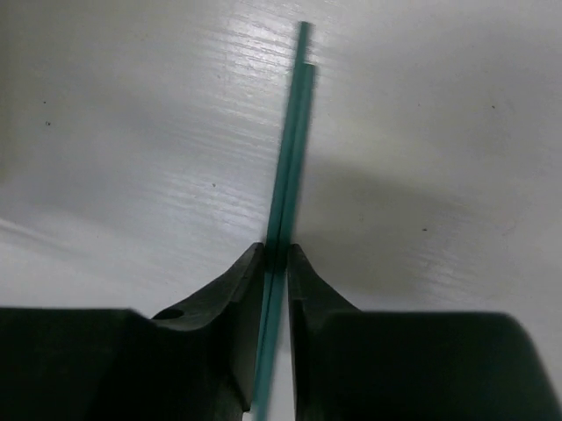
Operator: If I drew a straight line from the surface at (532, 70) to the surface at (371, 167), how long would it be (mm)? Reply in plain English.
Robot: Around 60 mm.
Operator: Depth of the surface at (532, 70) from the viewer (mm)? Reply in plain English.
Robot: Around 111 mm.
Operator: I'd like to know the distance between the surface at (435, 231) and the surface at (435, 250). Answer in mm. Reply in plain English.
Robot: Just about 8 mm.
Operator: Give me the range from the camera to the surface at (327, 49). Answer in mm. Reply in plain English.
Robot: About 119 mm.
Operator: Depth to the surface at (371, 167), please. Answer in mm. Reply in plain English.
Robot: Its depth is about 131 mm.
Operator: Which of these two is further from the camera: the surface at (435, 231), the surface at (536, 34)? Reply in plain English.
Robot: the surface at (435, 231)
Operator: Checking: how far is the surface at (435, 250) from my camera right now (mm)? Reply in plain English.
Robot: Its depth is about 139 mm.
